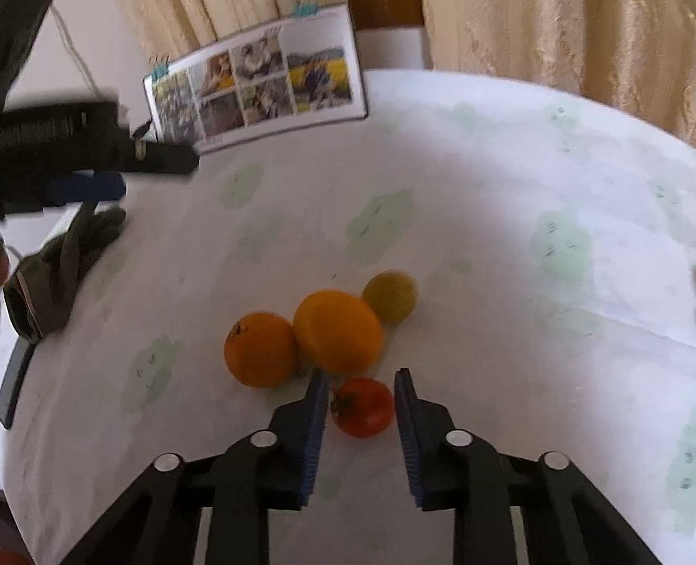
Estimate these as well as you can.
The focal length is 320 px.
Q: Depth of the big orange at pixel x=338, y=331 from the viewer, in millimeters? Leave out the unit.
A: 138
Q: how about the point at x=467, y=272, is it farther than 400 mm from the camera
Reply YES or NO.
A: NO
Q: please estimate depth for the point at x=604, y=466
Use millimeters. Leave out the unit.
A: 94
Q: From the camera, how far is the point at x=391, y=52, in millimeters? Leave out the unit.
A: 579
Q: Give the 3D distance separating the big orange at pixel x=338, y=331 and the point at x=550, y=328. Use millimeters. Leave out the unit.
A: 110
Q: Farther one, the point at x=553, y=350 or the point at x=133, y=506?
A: point at x=553, y=350
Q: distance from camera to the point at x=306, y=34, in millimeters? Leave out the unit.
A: 276
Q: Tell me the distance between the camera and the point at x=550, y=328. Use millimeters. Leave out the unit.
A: 144
